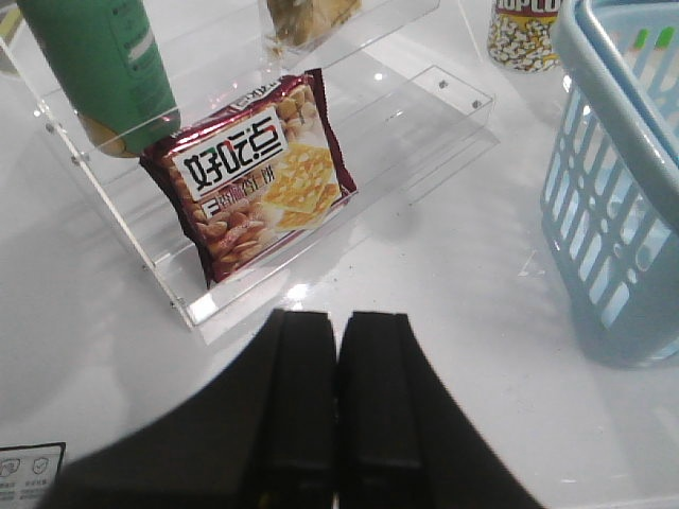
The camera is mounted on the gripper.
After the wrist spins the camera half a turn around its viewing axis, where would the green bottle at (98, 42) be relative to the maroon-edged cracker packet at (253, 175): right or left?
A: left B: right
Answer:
B
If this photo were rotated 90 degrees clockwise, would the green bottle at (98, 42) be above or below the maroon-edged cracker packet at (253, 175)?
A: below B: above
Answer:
B
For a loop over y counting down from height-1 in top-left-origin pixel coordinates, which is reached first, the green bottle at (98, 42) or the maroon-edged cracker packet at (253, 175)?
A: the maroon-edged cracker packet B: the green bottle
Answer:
A
